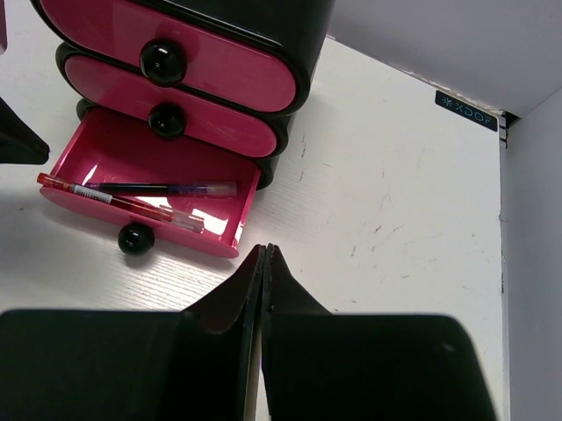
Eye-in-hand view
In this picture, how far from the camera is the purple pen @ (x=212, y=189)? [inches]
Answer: ~13.6 inches.
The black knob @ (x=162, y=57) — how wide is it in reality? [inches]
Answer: ~1.1 inches.
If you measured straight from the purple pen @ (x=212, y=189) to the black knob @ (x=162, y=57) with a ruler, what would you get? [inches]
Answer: ~5.8 inches.
